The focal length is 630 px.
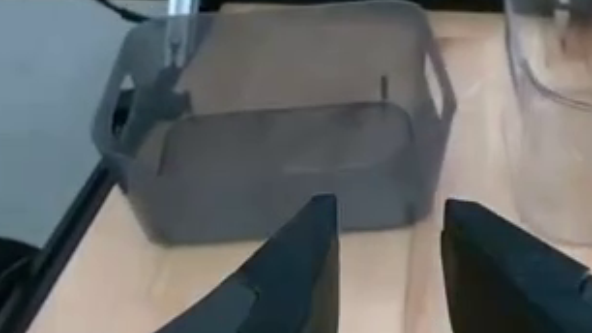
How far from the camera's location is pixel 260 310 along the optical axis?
68 mm

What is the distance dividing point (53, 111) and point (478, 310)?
1.851 m

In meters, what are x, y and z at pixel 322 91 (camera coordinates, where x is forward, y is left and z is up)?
(0.454, -0.020, 0.055)

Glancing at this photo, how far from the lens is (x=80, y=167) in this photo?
1.615 m

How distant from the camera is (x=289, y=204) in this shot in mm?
355

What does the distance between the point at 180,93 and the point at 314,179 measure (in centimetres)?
15.5

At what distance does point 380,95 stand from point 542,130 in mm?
116

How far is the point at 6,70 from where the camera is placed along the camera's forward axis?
1961 millimetres

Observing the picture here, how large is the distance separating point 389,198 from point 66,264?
19.1cm

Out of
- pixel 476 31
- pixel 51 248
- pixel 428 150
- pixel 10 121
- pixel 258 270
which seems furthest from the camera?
pixel 10 121

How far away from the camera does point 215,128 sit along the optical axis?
0.451m

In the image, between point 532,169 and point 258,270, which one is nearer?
point 258,270

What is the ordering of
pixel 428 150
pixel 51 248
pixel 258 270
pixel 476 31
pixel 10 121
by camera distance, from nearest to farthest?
1. pixel 258 270
2. pixel 428 150
3. pixel 51 248
4. pixel 476 31
5. pixel 10 121

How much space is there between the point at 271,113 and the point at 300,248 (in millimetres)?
378

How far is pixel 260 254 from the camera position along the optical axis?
0.084 m

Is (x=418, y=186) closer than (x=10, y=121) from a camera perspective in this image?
Yes

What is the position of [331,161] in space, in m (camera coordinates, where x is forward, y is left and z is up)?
(0.418, -0.024, 0.004)

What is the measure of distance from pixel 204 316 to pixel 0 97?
1.992m

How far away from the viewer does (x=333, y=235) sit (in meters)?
0.092

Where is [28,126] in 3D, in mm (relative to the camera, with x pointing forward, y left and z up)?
(1750, 725, 112)

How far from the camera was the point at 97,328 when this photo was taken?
0.344 metres

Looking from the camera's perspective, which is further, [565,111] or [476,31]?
[476,31]

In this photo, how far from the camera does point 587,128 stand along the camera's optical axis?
16.46 inches
